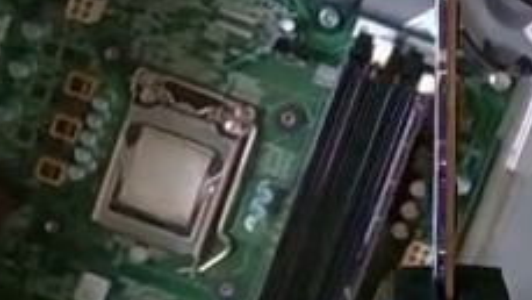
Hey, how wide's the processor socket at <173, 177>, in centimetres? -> 5
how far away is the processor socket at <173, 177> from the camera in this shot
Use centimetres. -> 37
